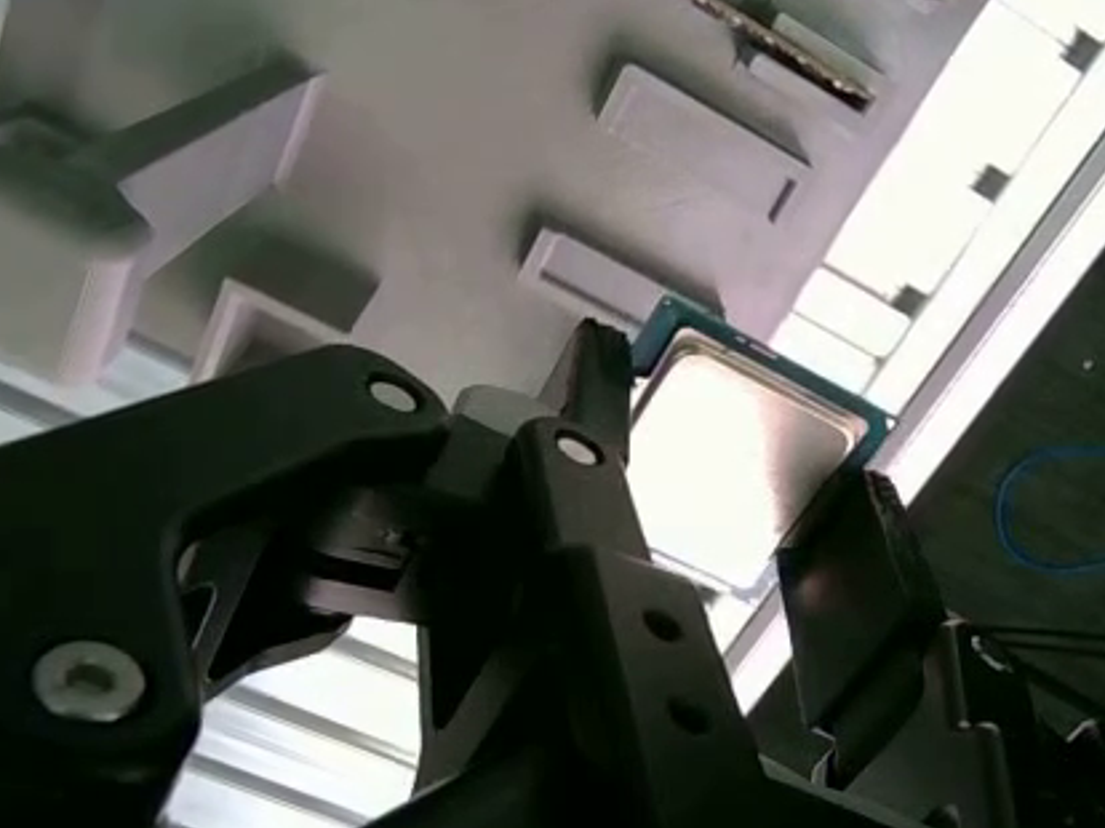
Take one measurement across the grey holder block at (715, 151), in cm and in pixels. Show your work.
Physical size ≈ 5.4 cm
Edge pixels: (611, 91), (789, 194)
Size in pixels = √((789 − 611)² + (194 − 91)²) = 206 px
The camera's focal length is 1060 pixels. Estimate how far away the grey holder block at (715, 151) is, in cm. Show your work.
Distance from the camera = focal length × physical size / size in pixels = 1060 × 5.4 / 206 = 27.8 cm
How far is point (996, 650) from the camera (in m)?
0.12
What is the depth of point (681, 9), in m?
0.27
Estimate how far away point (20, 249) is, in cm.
15.7
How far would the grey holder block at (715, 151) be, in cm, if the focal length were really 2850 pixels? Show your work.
Distance from the camera = focal length × physical size / size in pixels = 2850 × 5.4 / 206 = 74.7 cm
